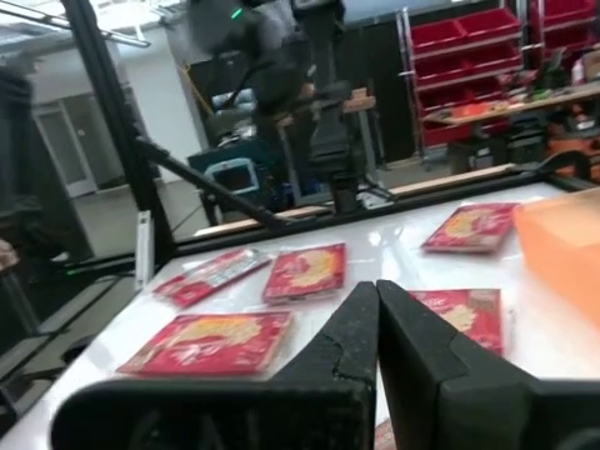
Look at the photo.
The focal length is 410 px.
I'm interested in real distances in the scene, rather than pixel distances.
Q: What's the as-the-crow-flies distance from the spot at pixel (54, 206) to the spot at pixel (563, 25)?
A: ~4.59 meters
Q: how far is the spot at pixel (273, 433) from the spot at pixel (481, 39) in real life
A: ~4.44 meters
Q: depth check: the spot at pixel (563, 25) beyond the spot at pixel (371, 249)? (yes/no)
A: yes
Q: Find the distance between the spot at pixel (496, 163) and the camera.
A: ~2.80 meters
